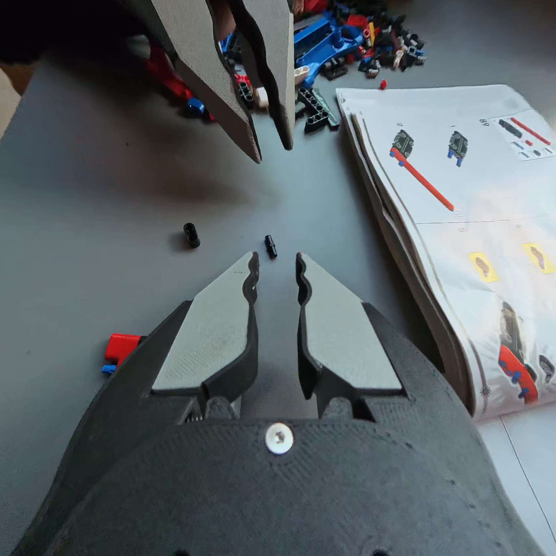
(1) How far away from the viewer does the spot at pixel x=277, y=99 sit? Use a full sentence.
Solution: Relative to the camera, the spot at pixel x=277, y=99 sits at a depth of 138 millimetres.
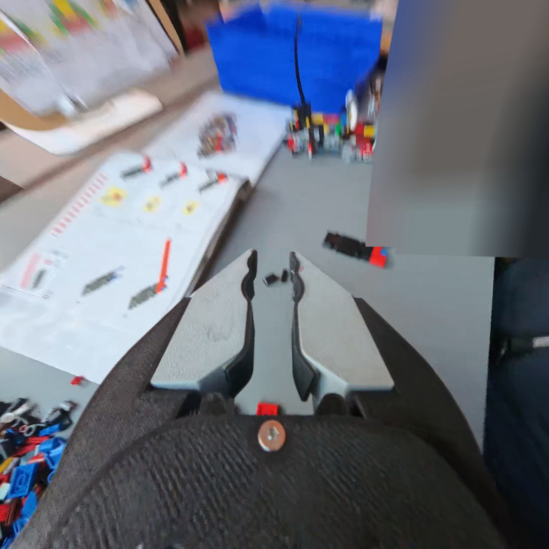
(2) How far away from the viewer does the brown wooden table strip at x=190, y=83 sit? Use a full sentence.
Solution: Relative to the camera, the brown wooden table strip at x=190, y=83 sits at a depth of 520 millimetres.
